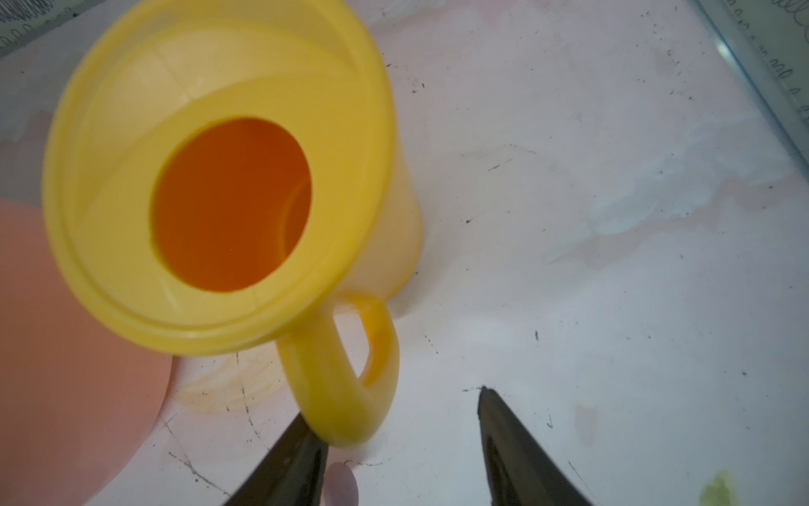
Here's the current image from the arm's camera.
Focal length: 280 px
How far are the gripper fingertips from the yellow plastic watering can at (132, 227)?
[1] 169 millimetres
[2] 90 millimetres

2

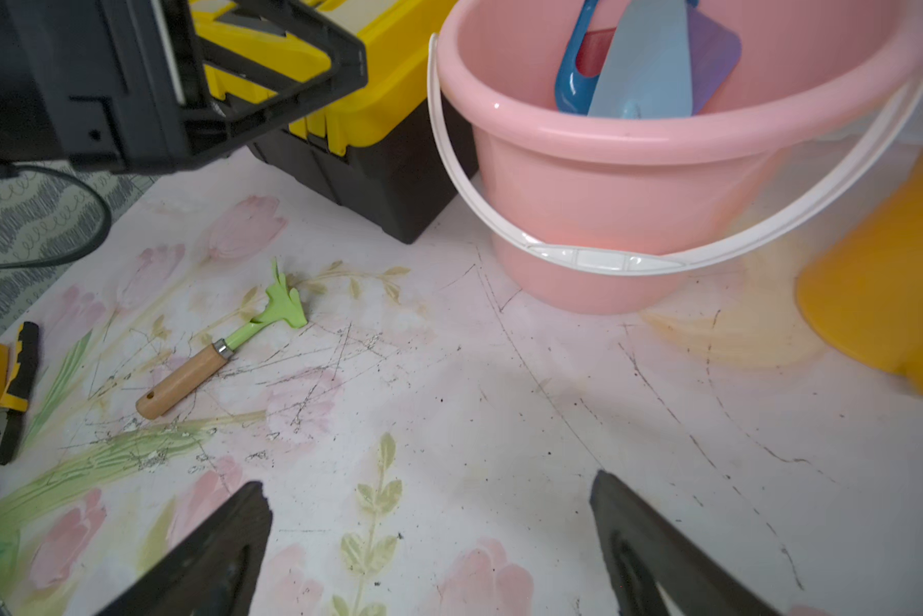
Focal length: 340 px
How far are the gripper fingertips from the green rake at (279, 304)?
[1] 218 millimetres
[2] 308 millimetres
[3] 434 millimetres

2

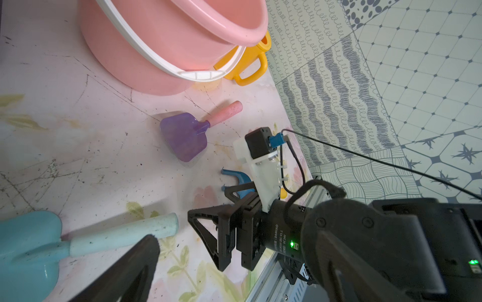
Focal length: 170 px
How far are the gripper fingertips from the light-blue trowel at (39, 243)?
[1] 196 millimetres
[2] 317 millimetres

1

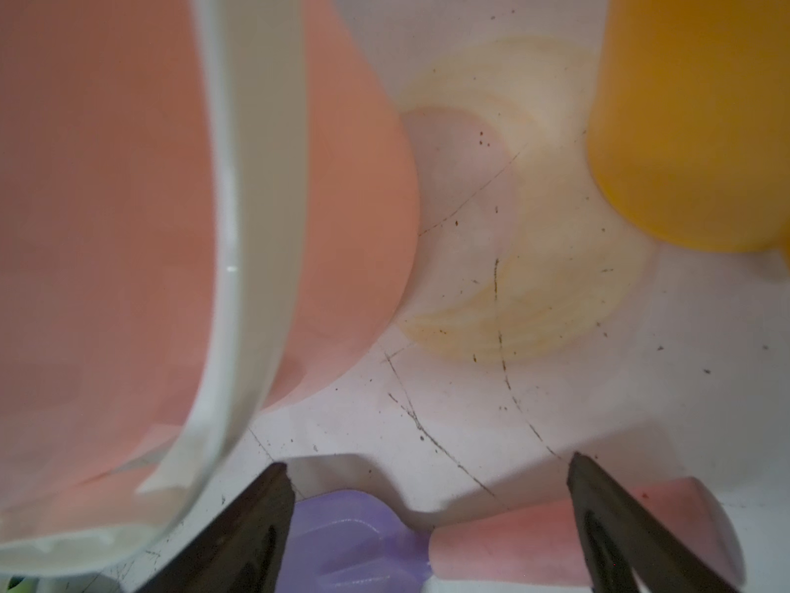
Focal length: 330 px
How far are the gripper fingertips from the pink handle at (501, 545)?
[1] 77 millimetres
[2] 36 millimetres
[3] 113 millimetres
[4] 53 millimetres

4

